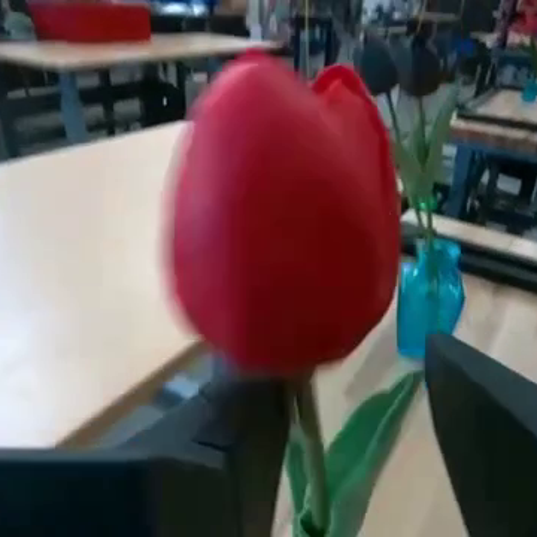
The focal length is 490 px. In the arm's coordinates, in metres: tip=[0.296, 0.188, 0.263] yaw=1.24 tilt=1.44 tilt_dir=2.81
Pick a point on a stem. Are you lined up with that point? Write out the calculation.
Stem: at (306, 400)
Spot straight below the gripper: (365, 356)
Offset right in the picture: about -0.013 m
Offset up in the picture: about -0.013 m
Picture right, in the arm's axes = (cos(yaw), sin(yaw)) = (cos(1.24), sin(1.24)) = (0.325, 0.946)
Picture up, in the arm's axes = (-sin(yaw), cos(yaw)) = (-0.946, 0.325)
Move = offset right * picture right + offset up * picture up = -0.013 * (0.325, 0.946) + (-0.013) * (-0.946, 0.325) = (0.008, -0.017) m
New position = tip + move = (0.296, 0.188) + (0.008, -0.017) = (0.304, 0.171) m
Length of the move = sqrt(0.008^2 + (-0.017)^2) = 0.019 m
Lined up (within 0.02 m)? 0.019 < 0.02, so yes
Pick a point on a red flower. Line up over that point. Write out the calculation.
Red flower: at (285, 240)
Spot straight below the gripper: (365, 356)
Offset right in the picture: about -0.016 m
Offset up in the picture: about -0.018 m (measured parallel to the ground, though from here the point appears above the landing spot)
Picture right, in the arm's axes = (cos(yaw), sin(yaw)) = (cos(1.24), sin(1.24)) = (0.325, 0.946)
Picture up, in the arm's axes = (-sin(yaw), cos(yaw)) = (-0.946, 0.325)
Move = offset right * picture right + offset up * picture up = -0.016 * (0.325, 0.946) + (-0.018) * (-0.946, 0.325) = (0.012, -0.021) m
New position = tip + move = (0.296, 0.188) + (0.012, -0.021) = (0.308, 0.167) m
Length of the move = sqrt(0.012^2 + (-0.021)^2) = 0.024 m
Lined up before moving (within 0.02 m)? 0.024 >= 0.02, so no
